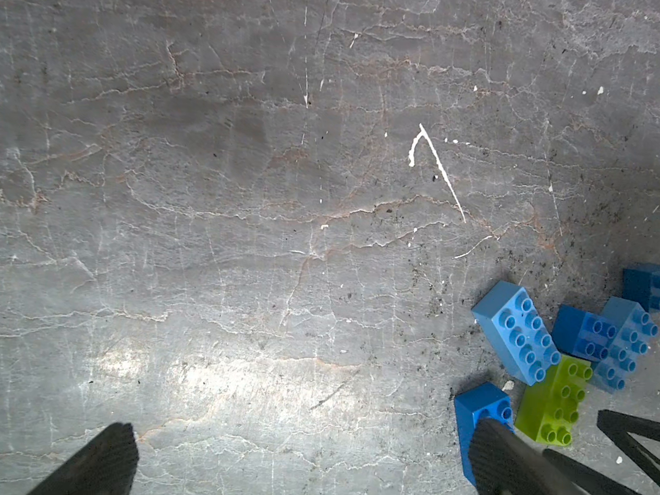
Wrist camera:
Check which is nearer my gripper tips — the small blue brick at column 652, row 281 or the blue square studded brick at column 506, row 314.
Answer:
The blue square studded brick
What's the approach distance from the fingertips to the lime-green brick at column 548, row 409, in meters? Roughly is fine.
Answer:
0.12 metres
Gripper needs to go left or right to reach the lime-green brick at column 548, row 409?
Answer:
Right
